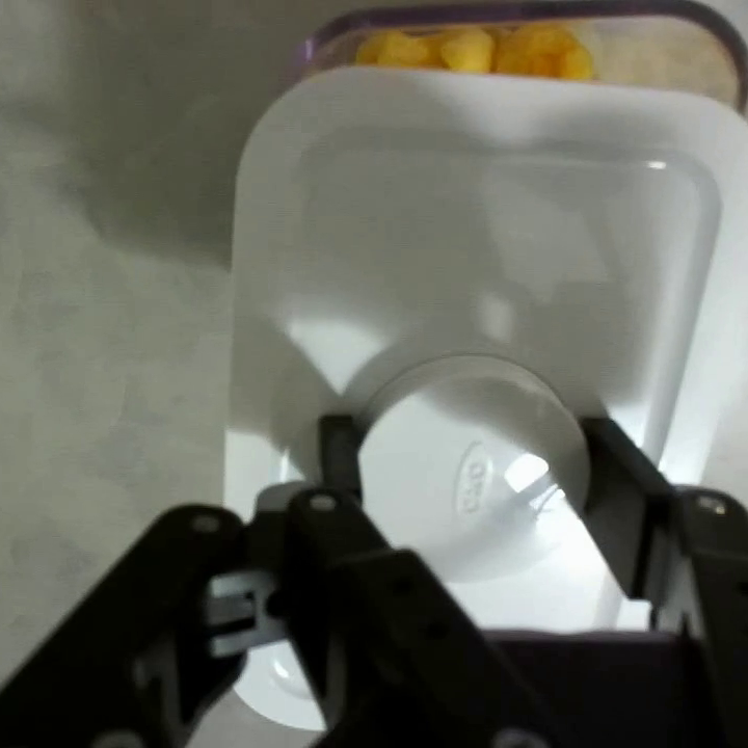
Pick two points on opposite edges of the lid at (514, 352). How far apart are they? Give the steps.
Physical span ≈ 11.6 cm
Endpoints: (234, 329), (728, 371)
Span in the image = √((728 - 234)² + (371 - 329)²) = 496 px
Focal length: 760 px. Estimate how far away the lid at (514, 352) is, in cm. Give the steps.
Depth = focal length × physical span / span in the image = 760 × 11.6 / 496 = 17.8 cm
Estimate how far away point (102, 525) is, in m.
0.414
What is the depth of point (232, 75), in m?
0.310
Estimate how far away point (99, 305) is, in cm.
35.9
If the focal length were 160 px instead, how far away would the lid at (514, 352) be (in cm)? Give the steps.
Depth = focal length × physical span / span in the image = 160 × 11.6 / 496 = 3.7 cm
